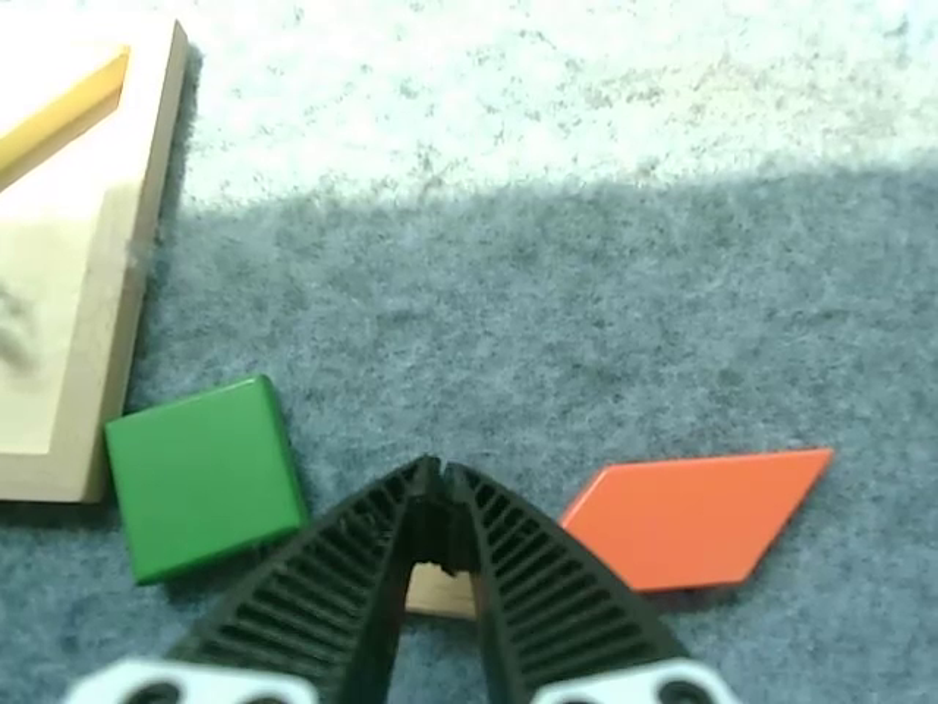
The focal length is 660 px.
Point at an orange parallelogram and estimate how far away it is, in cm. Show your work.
Location: (696, 514)
Edge pixels: (694, 457), (704, 587)
Apparent size = √((704 − 694)² + (587 − 457)²) = 130 px
Actual size ≈ 2.6 cm
Depth = focal length × actual size / apparent size = 660 × 2.6 / 130 = 13.2 cm
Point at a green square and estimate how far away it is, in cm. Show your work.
Location: (207, 477)
Edge pixels: (119, 505), (291, 453)
Apparent size = √((291 − 119)² + (505 − 453)²) = 180 px
Actual size ≈ 3.6 cm
Depth = focal length × actual size / apparent size = 660 × 3.6 / 180 = 13.2 cm
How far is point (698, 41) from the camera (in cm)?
17.3
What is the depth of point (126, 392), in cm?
15.0
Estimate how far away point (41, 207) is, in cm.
16.0
